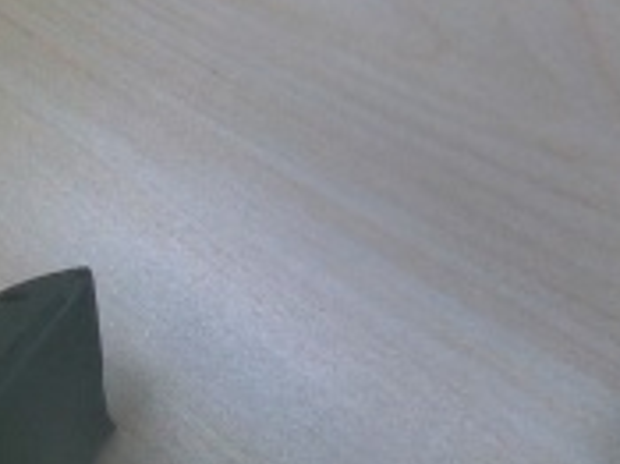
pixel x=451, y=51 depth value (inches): 5.1
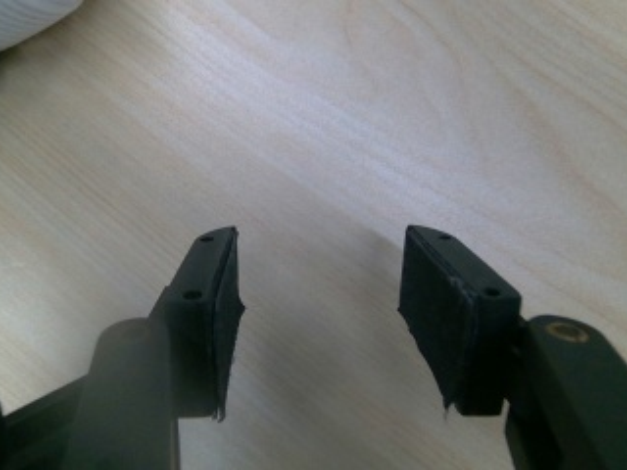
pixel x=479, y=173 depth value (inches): 5.0
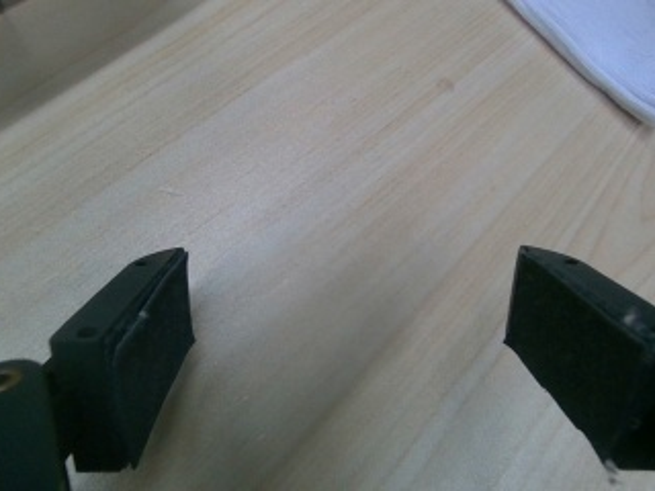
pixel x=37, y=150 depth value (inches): 4.5
